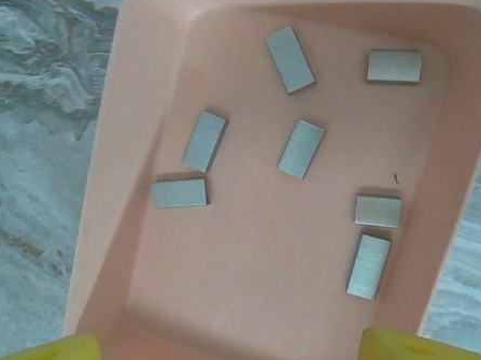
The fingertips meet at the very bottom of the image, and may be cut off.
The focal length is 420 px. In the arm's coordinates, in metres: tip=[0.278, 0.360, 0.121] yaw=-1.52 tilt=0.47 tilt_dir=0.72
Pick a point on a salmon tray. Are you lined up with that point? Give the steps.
Salmon tray: at (139, 63)
Spot straight below the gripper: (297, 253)
Error right in the image ≈ -0.062 m
Error up in the image ≈ 0.084 m
Image right, in the arm's axes = (cos(yaw), sin(yaw)) = (cos(-1.52), sin(-1.52)) = (0.051, -0.999)
Image up, in the arm's axes = (-sin(yaw), cos(yaw)) = (0.999, 0.051)
Move = error right × image right + error up × image up = -0.062 × (0.051, -0.999) + 0.084 × (0.999, 0.051) = (0.081, 0.066) m
New position = tip + move = (0.278, 0.360) + (0.081, 0.066) = (0.359, 0.426) m
Length of the move = √(0.081² + 0.066²) = 0.104 m
Lined up (within 0.02 m)? 0.104 ≥ 0.02, so no
